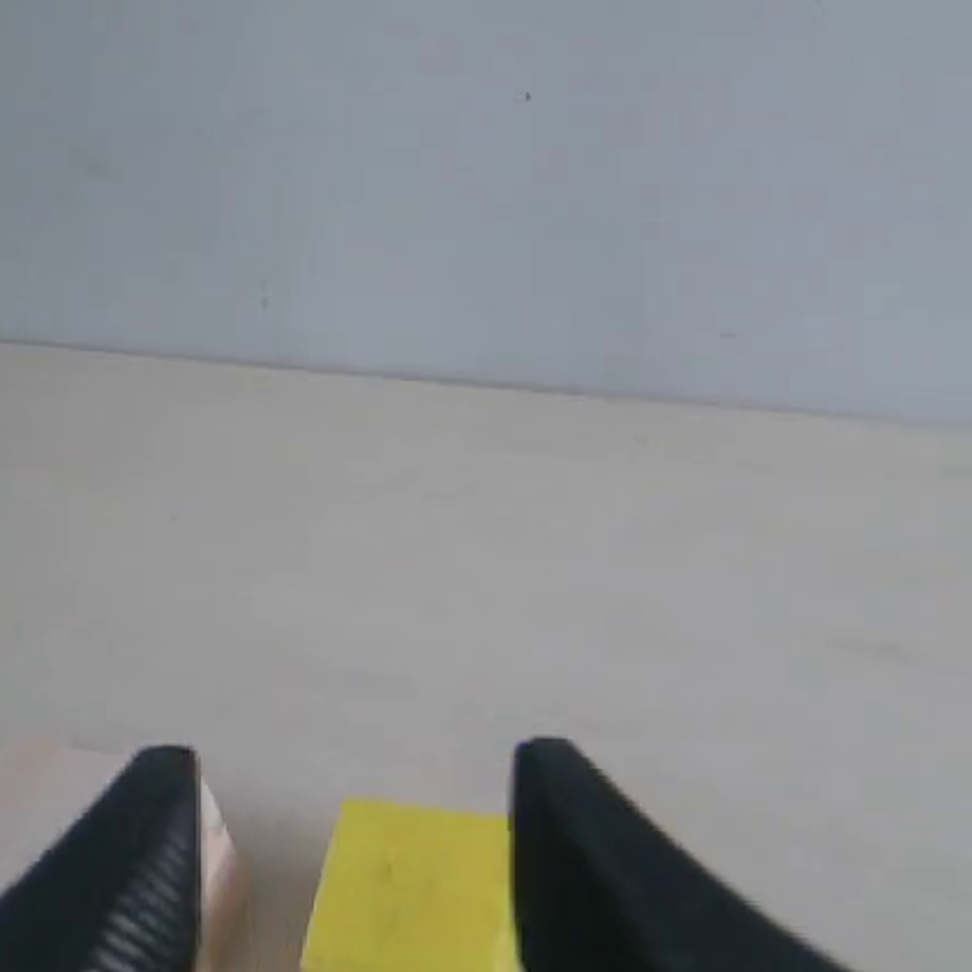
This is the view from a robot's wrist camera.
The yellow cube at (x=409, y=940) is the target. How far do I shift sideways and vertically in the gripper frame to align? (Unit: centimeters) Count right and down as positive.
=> (2.2, 17.7)
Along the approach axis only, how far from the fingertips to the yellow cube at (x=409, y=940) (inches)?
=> 7.4
